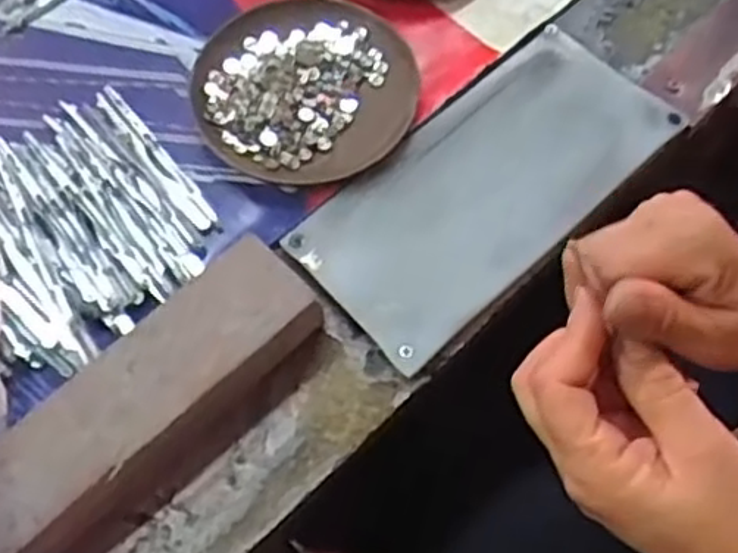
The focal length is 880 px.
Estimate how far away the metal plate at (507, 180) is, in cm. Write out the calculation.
Edge pixels: (348, 314), (615, 70)
Real size ≈ 18.2 cm
Apparent size = √((615 − 348)² + (314 − 70)²) = 362 px
Depth = focal length × real size / apparent size = 880 × 18.2 / 362 = 44.2 cm
